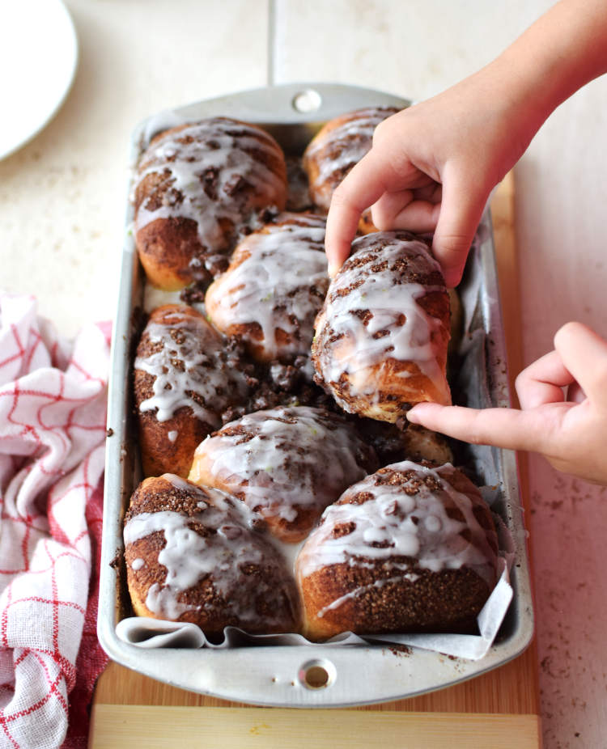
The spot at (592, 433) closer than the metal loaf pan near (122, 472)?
yes

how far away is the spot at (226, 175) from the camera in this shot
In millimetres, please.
521mm

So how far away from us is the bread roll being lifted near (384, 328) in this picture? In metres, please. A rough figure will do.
0.43m

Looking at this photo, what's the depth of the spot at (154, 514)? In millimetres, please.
430mm

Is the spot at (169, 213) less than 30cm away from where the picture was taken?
no

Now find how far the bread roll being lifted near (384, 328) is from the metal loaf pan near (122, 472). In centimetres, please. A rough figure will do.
12cm

